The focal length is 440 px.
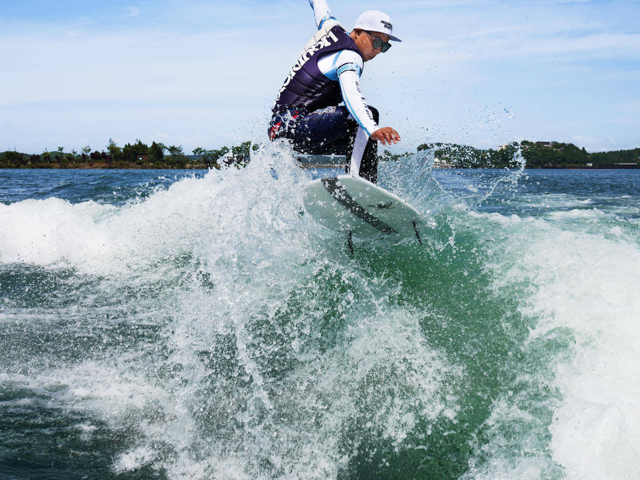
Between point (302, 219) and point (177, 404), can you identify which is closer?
point (177, 404)

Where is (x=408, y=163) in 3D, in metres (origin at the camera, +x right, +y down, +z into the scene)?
(1.17, -1.02, 5.90)

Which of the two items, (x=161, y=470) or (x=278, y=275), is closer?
(x=161, y=470)

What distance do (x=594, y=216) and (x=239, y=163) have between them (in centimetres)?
745

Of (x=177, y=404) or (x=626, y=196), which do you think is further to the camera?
(x=626, y=196)

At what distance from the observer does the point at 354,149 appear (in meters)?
4.31

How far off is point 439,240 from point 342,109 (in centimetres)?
189

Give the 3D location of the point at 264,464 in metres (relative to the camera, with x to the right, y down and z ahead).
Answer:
(-0.33, 1.31, 2.56)

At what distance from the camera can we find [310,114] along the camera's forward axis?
423cm

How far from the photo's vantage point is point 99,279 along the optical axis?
4848mm

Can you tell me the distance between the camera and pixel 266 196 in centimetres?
426

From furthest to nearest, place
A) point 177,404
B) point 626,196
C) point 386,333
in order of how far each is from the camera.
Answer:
point 626,196 > point 386,333 > point 177,404

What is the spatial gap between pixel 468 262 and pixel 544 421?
6.41 feet

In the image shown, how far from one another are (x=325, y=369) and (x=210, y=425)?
88cm

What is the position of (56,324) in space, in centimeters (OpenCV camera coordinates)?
(-233, 74, 379)

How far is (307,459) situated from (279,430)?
0.88 ft

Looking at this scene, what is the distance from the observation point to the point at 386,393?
301 centimetres

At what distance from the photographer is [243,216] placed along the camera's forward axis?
4.25 meters

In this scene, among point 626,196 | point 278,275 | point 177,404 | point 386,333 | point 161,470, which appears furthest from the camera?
point 626,196

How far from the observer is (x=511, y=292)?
3746 mm

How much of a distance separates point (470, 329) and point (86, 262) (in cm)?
460

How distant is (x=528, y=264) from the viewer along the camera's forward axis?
3.97 meters

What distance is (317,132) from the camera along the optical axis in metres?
4.24
